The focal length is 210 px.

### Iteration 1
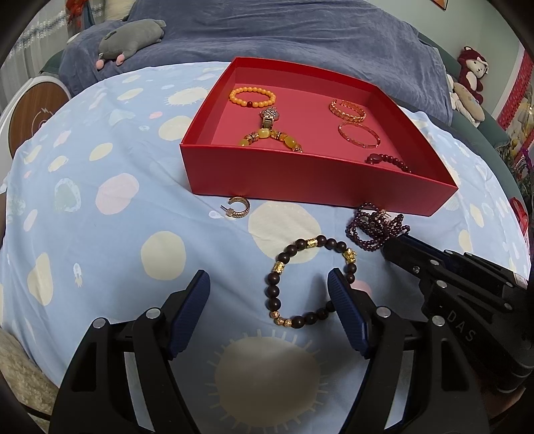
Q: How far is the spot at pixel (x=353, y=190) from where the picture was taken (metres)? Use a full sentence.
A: The camera is separated from the spot at pixel (x=353, y=190) by 0.144 m.
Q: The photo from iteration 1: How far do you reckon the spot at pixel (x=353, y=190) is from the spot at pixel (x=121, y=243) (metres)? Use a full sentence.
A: As the crow flies, the spot at pixel (x=353, y=190) to the spot at pixel (x=121, y=243) is 0.175 m.
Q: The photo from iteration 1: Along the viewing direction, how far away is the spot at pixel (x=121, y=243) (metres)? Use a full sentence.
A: The camera sees the spot at pixel (x=121, y=243) at a depth of 0.120 m.

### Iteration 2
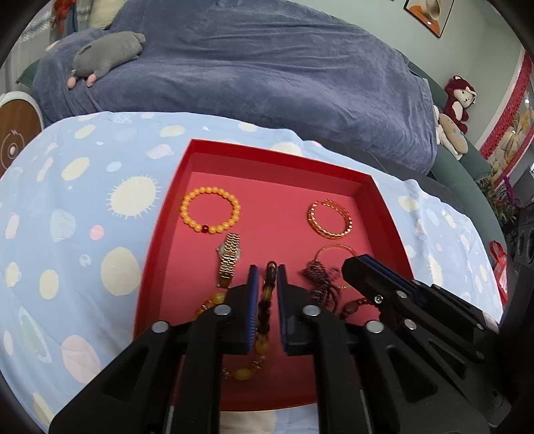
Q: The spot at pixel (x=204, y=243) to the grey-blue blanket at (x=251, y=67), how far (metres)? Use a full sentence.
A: The Euclidean distance from the spot at pixel (x=204, y=243) to the grey-blue blanket at (x=251, y=67) measures 0.928 m.
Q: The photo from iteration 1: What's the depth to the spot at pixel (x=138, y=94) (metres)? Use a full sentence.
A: The spot at pixel (x=138, y=94) lies at roughly 0.253 m from the camera.
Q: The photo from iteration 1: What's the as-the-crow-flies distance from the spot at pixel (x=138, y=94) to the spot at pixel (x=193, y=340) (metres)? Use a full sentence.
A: The segment joining the spot at pixel (x=138, y=94) and the spot at pixel (x=193, y=340) has a length of 0.365 m.
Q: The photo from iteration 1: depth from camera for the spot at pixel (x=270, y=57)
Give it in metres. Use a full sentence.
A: The distance between the lens and the spot at pixel (x=270, y=57) is 0.658 m.
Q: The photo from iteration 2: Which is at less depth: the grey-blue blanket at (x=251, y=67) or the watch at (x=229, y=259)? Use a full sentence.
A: Of the two, the grey-blue blanket at (x=251, y=67) and the watch at (x=229, y=259), the one nearest the camera is the watch.
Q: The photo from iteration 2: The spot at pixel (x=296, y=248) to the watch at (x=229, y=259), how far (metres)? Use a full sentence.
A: From the spot at pixel (x=296, y=248) to the watch at (x=229, y=259) it is 0.074 m.
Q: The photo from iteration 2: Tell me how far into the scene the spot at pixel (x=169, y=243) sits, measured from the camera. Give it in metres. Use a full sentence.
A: Seen from the camera, the spot at pixel (x=169, y=243) lies at a depth of 0.171 m.
